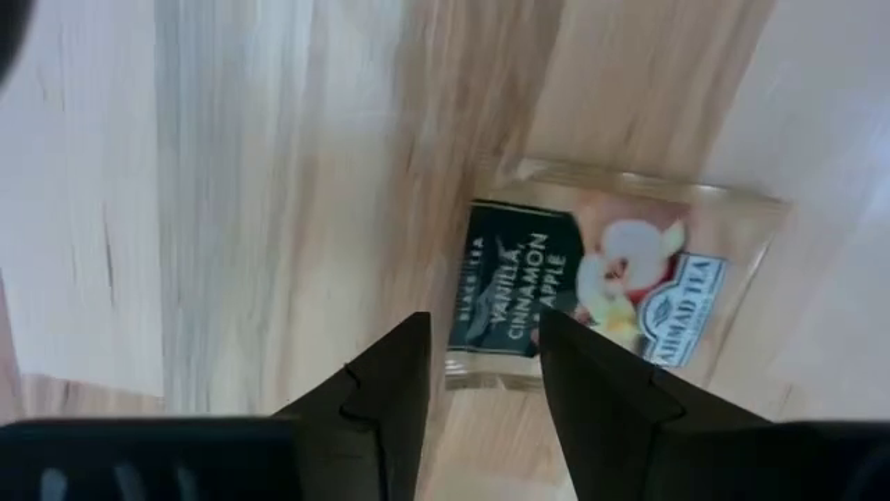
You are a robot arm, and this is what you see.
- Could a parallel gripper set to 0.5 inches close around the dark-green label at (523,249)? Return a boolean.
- False
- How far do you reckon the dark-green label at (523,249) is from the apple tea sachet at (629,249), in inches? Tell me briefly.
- About 1.0 inches, straight-line.
